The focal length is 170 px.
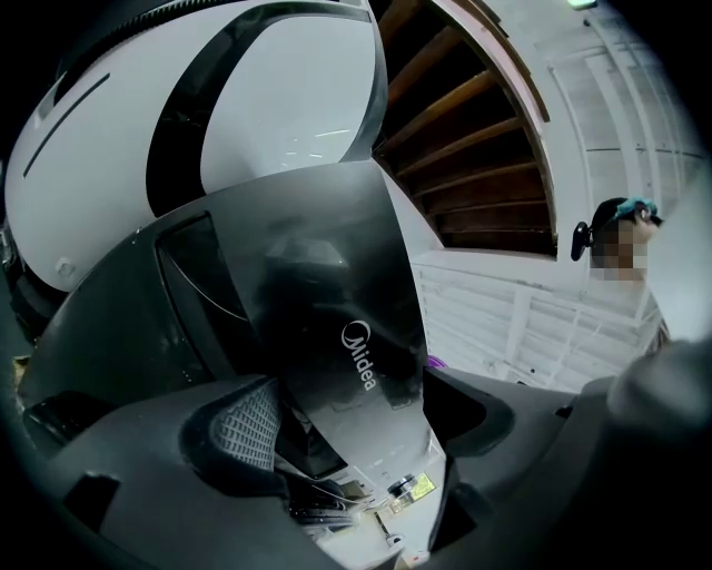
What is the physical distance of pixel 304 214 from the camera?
0.070 meters

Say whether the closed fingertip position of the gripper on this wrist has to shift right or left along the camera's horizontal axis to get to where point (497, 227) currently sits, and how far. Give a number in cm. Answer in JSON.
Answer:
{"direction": "right", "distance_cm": 121.2}

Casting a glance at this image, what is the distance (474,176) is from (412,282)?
1399 millimetres

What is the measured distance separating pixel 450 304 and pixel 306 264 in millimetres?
2585

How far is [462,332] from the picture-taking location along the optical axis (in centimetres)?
215.7

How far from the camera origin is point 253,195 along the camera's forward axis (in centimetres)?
6.0

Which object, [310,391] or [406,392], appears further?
[406,392]

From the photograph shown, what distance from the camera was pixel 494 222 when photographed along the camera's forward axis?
3.750ft

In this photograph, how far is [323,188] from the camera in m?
0.072

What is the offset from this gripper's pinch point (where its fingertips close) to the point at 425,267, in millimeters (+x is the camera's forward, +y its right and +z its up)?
(2090, 974, 313)

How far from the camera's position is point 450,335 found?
2.407 m

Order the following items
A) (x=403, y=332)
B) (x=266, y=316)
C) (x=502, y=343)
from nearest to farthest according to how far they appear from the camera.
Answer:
(x=266, y=316) < (x=403, y=332) < (x=502, y=343)

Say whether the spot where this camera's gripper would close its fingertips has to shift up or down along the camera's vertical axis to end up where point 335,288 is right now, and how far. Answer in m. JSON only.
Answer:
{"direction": "up", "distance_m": 0.052}

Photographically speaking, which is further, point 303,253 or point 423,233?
point 423,233

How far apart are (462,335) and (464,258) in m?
1.257

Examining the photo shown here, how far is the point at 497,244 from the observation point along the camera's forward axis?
1308mm

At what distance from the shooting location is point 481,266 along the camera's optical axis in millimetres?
1407

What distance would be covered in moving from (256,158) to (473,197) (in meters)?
1.539

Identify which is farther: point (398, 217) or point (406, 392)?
point (398, 217)

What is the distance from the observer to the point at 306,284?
0.071 meters

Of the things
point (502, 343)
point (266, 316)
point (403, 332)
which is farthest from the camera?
point (502, 343)

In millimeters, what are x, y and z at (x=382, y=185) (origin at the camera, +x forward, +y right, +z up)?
(86, 16, 57)

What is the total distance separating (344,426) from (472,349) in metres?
2.723

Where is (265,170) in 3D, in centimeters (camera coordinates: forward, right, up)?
(25.3, -16.2, 21.3)

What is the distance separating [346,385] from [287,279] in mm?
61

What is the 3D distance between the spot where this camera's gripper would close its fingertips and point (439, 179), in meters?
1.594

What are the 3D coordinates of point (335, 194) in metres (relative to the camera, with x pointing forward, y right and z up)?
(0.075, -0.009, 0.045)
